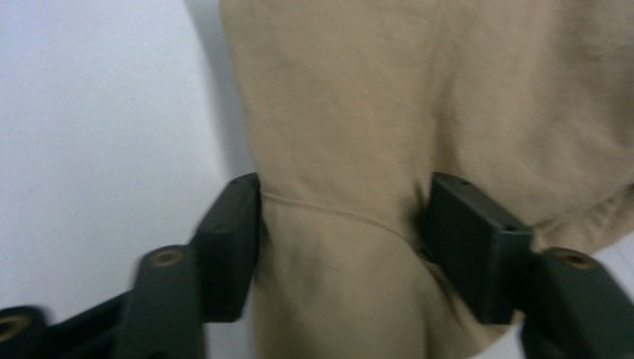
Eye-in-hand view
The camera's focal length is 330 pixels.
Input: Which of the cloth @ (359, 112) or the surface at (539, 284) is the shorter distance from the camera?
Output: The surface at (539, 284).
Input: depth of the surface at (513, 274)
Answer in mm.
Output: Around 69 mm.
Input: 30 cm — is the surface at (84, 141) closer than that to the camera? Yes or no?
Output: Yes.
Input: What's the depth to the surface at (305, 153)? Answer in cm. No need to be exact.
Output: Around 9 cm.
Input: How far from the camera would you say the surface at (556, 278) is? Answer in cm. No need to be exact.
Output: Around 6 cm.
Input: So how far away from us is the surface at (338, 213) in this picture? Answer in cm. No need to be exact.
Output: Around 9 cm.
